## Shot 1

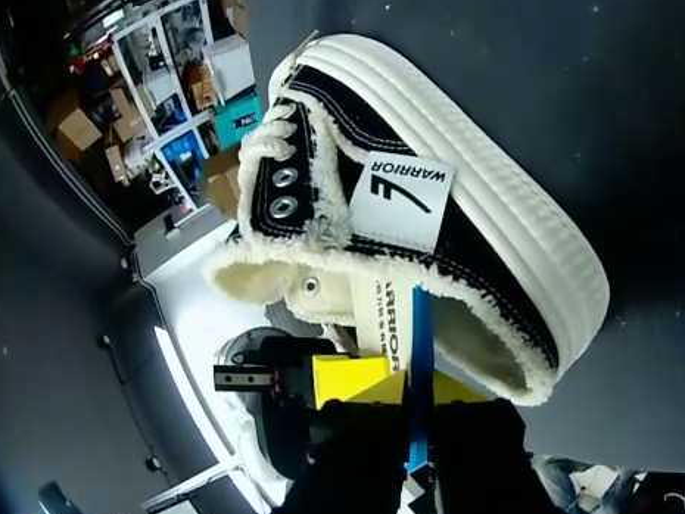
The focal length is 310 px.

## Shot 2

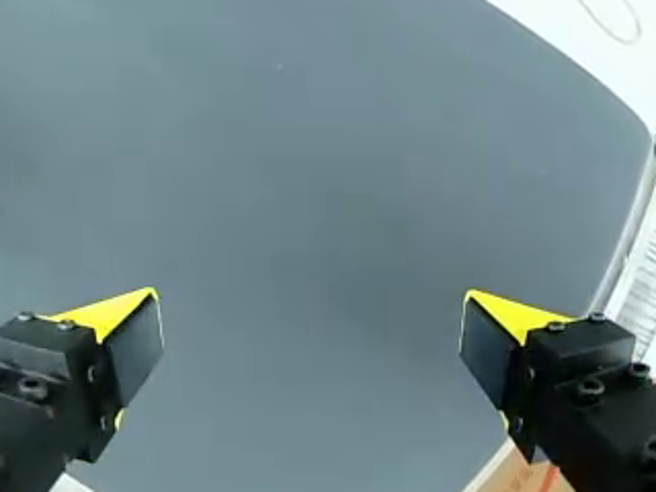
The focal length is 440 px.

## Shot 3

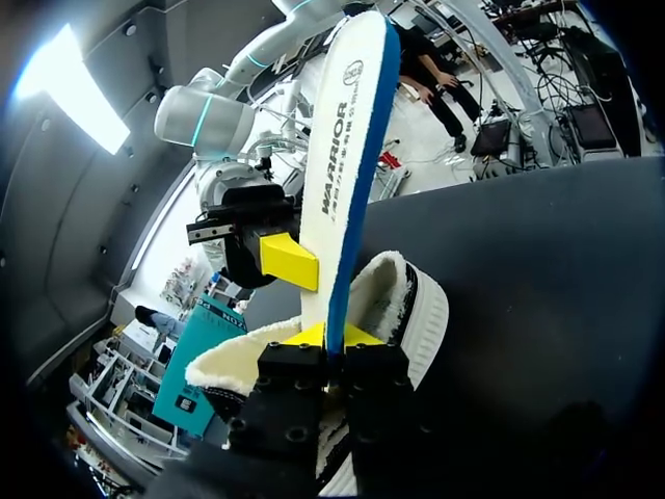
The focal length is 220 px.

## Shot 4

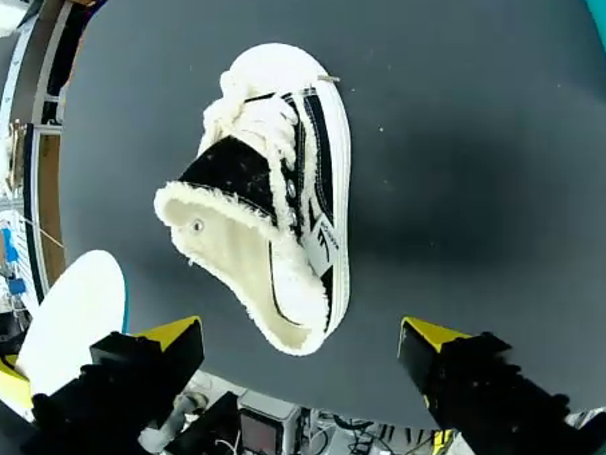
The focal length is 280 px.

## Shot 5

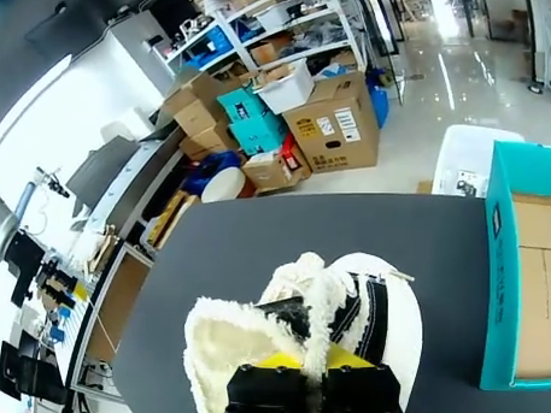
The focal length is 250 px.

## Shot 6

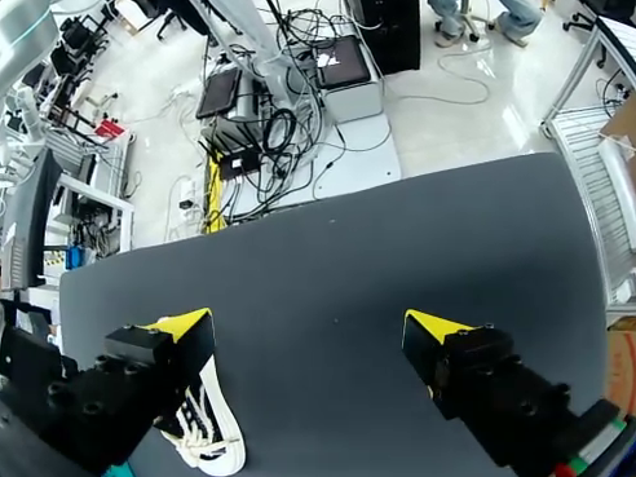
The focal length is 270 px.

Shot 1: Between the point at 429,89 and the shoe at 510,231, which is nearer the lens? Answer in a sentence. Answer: The shoe at 510,231 sits closer.
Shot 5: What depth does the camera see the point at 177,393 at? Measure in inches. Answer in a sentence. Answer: The camera is 16.6 inches from the point at 177,393.
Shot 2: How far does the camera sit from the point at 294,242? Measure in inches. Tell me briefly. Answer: 14.7 inches or so.
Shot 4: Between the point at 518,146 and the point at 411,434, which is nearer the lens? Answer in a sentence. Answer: I'd say the point at 518,146.
